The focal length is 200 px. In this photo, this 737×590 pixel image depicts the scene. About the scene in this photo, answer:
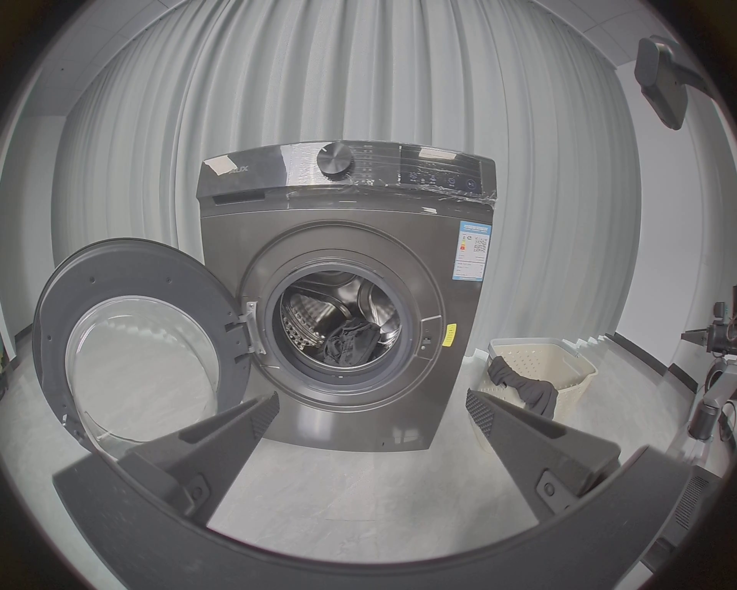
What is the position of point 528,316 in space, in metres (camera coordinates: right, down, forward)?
(0.981, 0.135, 1.009)

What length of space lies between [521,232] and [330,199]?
3.389 ft

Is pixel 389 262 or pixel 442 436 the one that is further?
pixel 442 436

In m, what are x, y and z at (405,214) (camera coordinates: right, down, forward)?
(0.064, -0.138, 0.328)

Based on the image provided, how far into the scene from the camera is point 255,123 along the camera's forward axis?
0.68m

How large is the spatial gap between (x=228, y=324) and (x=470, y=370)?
1121mm

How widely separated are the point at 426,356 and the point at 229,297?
1.430 ft

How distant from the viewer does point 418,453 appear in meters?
0.56

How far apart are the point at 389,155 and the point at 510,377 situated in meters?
0.59

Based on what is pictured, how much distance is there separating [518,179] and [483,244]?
0.86m

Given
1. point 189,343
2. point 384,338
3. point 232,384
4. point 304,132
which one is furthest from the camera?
point 304,132

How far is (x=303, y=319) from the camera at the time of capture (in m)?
0.74

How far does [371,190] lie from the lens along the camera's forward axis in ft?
1.02

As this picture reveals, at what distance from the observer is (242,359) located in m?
0.38

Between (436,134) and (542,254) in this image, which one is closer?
(436,134)

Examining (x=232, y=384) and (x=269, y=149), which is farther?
(x=232, y=384)

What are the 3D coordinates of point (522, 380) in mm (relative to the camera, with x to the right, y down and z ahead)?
(400, 223, 411)

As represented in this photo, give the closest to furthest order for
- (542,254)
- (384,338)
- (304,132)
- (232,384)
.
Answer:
(232,384) → (384,338) → (304,132) → (542,254)

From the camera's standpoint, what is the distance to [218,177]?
297 millimetres

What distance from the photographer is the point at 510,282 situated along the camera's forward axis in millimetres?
945

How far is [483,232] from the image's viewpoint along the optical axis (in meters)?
0.34

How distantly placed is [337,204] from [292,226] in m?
0.09

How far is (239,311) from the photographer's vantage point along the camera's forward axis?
0.37 m
